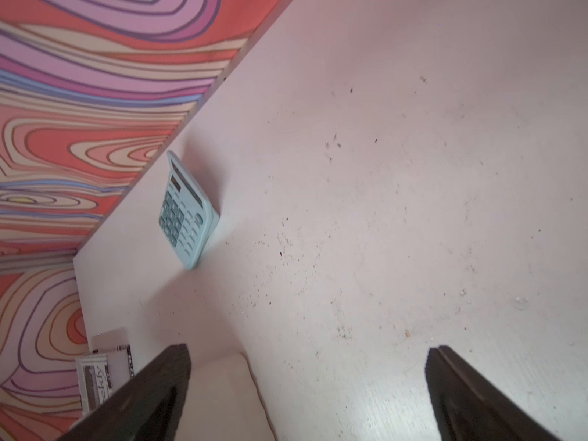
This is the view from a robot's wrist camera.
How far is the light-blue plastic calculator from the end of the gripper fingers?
35.0 cm
